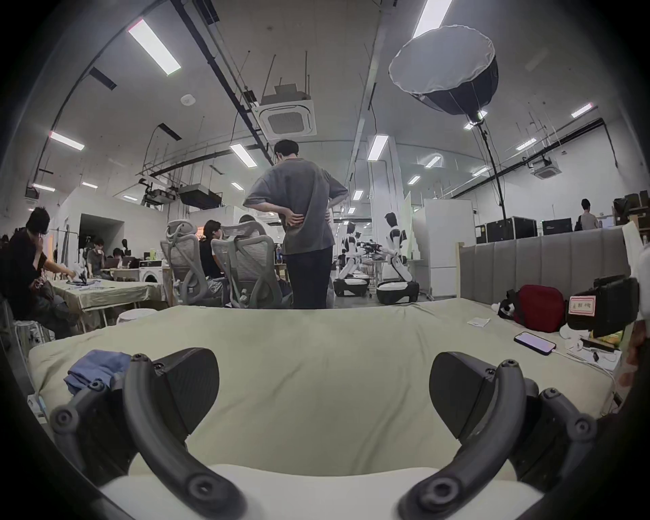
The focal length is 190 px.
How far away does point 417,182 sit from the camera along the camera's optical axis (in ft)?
20.581

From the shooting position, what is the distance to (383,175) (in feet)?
19.241

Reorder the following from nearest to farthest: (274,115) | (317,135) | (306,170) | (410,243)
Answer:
(306,170) → (274,115) → (410,243) → (317,135)

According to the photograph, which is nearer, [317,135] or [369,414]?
[369,414]

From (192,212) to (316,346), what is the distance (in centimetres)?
776.8

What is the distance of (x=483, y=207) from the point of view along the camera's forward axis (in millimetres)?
5560

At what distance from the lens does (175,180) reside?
5.578 meters

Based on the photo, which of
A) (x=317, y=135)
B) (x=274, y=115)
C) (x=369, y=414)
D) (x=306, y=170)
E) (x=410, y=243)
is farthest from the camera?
(x=317, y=135)

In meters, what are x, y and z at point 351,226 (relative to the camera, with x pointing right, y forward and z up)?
(0.570, 4.107, 0.745)

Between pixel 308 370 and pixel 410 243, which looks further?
pixel 410 243

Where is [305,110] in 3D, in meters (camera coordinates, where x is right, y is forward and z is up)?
(-0.340, 2.576, 2.498)

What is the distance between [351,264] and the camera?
13.152 feet

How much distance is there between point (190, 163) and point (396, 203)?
6428 millimetres

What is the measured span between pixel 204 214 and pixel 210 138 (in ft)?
9.094

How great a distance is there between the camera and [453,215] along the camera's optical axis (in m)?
2.854

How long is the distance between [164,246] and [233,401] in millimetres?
1614

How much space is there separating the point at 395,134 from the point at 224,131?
5.593 metres

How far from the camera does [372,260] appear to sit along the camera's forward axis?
3.879m

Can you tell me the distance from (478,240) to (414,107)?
4.056 metres

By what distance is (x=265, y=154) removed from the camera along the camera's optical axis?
438.7 centimetres

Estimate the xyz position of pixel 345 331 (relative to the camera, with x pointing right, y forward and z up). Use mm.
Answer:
(79, 735, -284)

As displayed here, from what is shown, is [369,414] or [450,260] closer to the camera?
[369,414]

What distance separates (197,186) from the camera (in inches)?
206.95
